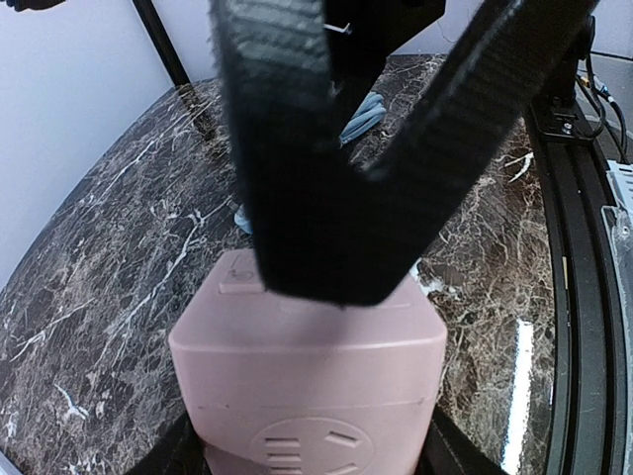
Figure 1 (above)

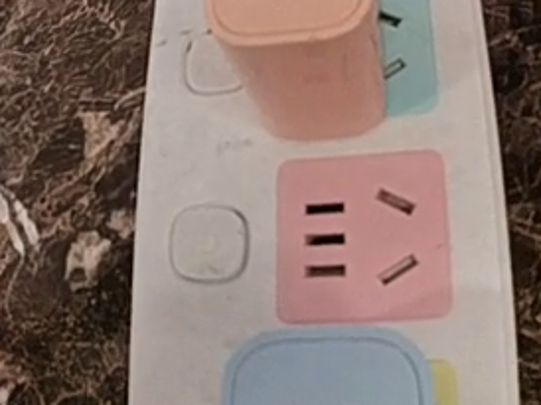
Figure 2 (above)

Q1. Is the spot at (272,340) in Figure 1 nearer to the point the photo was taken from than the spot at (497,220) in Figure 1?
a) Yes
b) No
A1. a

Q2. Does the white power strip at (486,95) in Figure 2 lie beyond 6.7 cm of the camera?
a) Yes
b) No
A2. a

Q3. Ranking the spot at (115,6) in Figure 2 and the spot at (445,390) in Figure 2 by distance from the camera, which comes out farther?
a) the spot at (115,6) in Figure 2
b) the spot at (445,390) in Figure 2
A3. a

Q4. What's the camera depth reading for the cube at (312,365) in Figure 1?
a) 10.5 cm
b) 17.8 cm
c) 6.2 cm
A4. c

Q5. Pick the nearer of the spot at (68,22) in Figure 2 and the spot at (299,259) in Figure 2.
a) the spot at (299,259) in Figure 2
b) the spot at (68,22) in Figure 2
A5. a

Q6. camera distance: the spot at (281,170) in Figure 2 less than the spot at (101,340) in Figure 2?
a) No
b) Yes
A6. b

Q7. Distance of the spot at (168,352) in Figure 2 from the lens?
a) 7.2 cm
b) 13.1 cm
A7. b

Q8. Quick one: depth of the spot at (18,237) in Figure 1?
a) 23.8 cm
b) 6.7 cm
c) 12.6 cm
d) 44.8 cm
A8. d

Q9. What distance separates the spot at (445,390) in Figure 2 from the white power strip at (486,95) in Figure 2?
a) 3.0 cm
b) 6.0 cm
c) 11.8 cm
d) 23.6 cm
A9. b

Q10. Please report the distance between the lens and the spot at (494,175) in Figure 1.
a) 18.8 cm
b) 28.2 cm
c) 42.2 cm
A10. b

